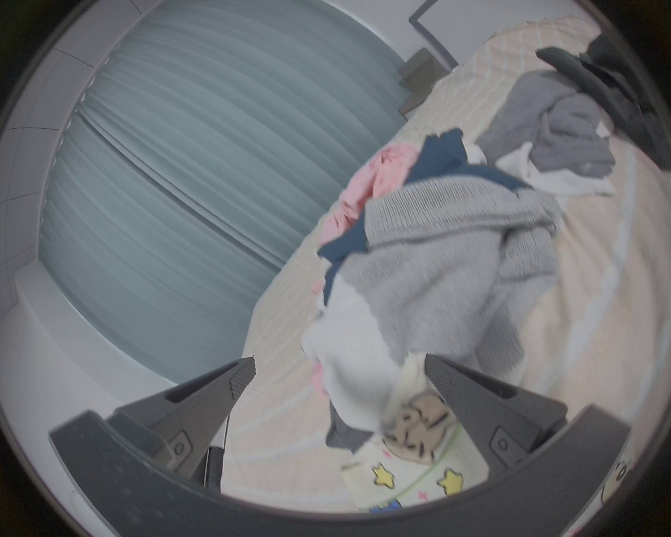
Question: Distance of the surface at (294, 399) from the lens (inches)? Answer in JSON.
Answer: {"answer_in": 10.5}

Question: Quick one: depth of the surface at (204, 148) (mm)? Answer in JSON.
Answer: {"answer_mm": 767}

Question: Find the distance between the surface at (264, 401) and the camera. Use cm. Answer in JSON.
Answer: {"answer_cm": 33.5}

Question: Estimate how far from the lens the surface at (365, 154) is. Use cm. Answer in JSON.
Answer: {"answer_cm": 100.6}

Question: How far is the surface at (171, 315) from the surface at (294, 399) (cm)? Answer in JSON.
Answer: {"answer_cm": 142.0}

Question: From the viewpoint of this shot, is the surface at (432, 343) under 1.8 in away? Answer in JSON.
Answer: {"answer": false}

